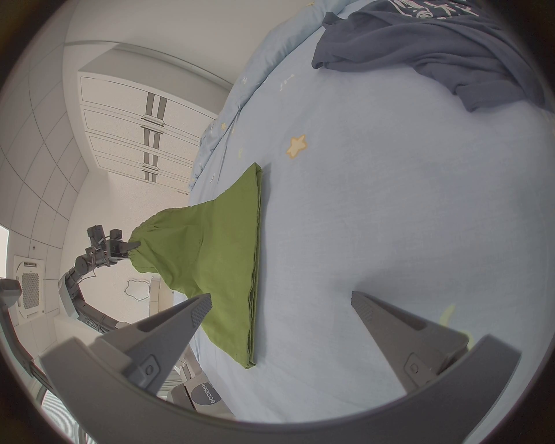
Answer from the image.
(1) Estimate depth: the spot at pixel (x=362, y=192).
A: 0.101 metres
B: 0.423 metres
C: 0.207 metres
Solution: A: 0.101 metres
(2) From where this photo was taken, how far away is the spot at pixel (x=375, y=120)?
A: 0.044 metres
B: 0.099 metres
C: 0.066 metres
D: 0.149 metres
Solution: B: 0.099 metres
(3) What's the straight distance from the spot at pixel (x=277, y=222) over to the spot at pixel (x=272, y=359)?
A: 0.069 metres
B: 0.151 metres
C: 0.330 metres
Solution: B: 0.151 metres
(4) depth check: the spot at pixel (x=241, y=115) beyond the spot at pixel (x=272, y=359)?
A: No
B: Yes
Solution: B: Yes
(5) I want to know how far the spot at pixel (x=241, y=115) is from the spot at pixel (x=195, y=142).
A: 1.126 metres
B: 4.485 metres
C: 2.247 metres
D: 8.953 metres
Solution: A: 1.126 metres
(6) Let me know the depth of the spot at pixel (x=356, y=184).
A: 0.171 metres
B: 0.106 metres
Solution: B: 0.106 metres
